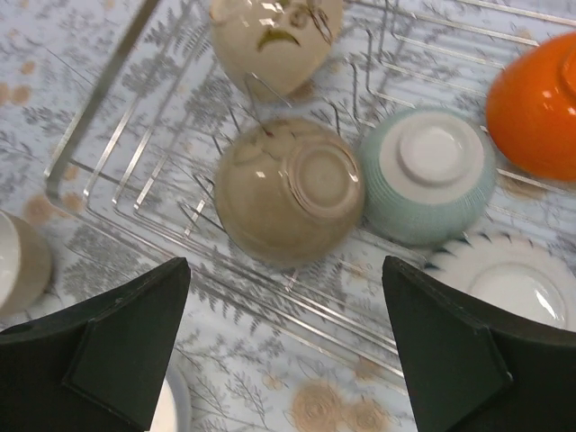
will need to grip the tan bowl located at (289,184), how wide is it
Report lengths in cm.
About 9.7 cm.
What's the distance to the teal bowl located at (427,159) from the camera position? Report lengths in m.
Roughly 0.236 m.
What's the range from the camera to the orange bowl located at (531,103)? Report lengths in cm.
The camera is 24.6 cm from the orange bowl located at (531,103).
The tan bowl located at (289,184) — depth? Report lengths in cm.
Close to 20.7 cm.
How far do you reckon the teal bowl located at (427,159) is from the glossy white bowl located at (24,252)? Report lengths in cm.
approx 34.9 cm
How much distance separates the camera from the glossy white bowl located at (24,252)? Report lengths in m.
Approximately 0.317 m.
